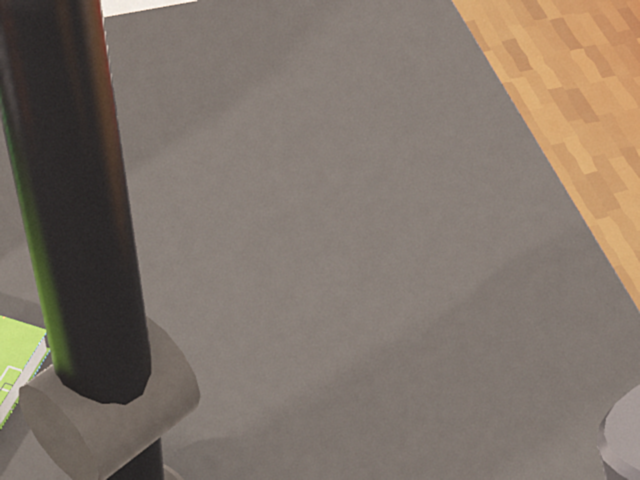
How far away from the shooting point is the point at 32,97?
0.52 metres

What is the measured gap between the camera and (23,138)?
53.7cm

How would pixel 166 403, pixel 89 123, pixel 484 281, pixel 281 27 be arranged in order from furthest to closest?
1. pixel 281 27
2. pixel 484 281
3. pixel 166 403
4. pixel 89 123

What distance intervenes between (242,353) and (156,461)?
0.17m

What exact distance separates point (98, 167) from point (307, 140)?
0.43 meters

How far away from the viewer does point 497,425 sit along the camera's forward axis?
2.702ft

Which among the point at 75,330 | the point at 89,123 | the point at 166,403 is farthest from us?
the point at 166,403

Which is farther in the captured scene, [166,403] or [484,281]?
[484,281]

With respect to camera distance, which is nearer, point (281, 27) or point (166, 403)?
point (166, 403)

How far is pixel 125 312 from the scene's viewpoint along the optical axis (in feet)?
2.00

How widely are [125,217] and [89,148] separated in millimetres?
47

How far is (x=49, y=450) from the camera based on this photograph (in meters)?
0.67

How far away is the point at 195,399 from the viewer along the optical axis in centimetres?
67.0

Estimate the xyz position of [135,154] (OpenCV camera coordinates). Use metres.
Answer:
(-0.118, -0.055, 0.960)

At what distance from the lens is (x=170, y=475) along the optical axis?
2.474ft

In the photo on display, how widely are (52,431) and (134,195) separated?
0.986 ft

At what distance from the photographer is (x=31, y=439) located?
0.81 m

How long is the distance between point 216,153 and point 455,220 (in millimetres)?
160

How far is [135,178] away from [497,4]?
149.4 centimetres

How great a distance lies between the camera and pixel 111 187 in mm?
562

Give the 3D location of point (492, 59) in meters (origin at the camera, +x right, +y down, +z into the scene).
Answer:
(0.260, -0.272, 2.258)

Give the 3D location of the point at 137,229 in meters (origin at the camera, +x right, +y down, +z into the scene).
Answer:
(-0.112, -0.006, 0.915)

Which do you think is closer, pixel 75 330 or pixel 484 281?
pixel 75 330
